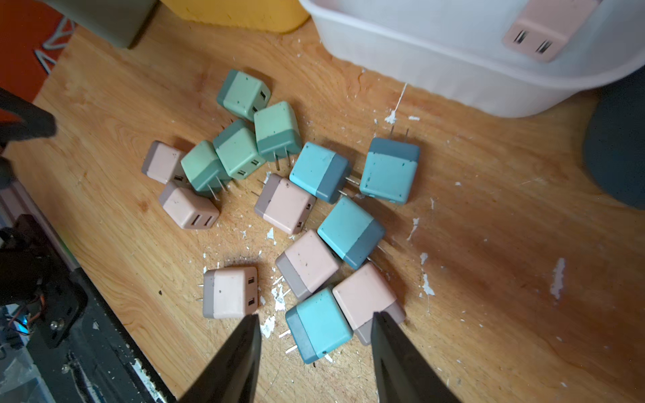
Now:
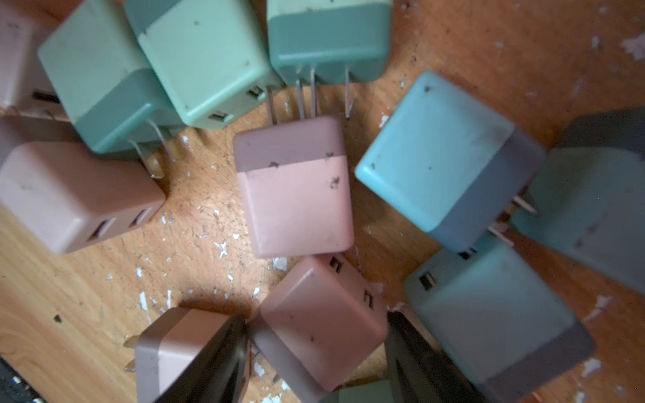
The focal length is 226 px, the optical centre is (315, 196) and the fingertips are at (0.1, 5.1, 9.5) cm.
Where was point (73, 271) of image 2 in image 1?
[172, 262]
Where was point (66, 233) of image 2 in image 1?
[187, 217]
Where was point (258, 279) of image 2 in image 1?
[261, 245]
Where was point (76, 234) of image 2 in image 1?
[189, 218]
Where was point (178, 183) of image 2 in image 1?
[225, 206]
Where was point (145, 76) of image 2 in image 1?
[217, 161]
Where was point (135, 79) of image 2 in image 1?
[213, 162]
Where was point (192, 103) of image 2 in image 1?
[231, 168]
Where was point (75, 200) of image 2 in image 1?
[191, 205]
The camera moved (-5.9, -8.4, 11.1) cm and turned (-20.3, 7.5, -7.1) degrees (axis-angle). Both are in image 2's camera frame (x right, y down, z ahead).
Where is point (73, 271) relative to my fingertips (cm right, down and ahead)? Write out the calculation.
Same point in image 1: (172, 262)
Lens distortion: small
Corrected for the turn = (172, 262) rotated by (20.3, -7.5, 7.1) degrees = (129, 161)
Parallax in y = 161 - 271 = -110 px
Pixels from centre = 161 - 196 = -35 px
Depth = (focal length * move down - pixels from centre * move ahead) / parallax = (226 * (-8.4) - (-35) * 11.1) / (-110) = (-1898.4 - (-388.5)) / (-110) = -1509.9 / (-110) = 13.7 cm
Right of the camera ~ -14.7 cm
Down from the camera ~ 4.3 cm
From the fingertips = (right, down, depth) - fingertips = (-14.7, 4.3, 13.7) - (0.1, 5.1, 9.5) = (-14.8, -0.8, 4.2) cm
Between the fingers? no
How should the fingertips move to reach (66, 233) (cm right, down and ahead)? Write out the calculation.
Same point in image 1: (187, 217)
Lens distortion: small
Corrected for the turn = (187, 217) rotated by (20.3, -7.5, 7.1) degrees = (141, 113)
Parallax in y = 113 - 233 = -120 px
Pixels from centre = 113 - 196 = -83 px
Depth = (focal length * move down - pixels from centre * move ahead) / parallax = (226 * (-8.4) - (-83) * 11.1) / (-120) = (-1898.4 - (-921.3)) / (-120) = -977.1 / (-120) = 8.1 cm
Right of the camera = (x - centre x) * depth / focal length = (66 - 315) * 8.1 / 226 = -8.9 cm
Down from the camera = (y - centre y) * depth / focal length = (233 - 196) * 8.1 / 226 = 1.3 cm
From the fingertips = (right, down, depth) - fingertips = (-8.9, 1.3, 8.1) - (0.1, 5.1, 9.5) = (-9.0, -3.8, -1.4) cm
Between the fingers? no
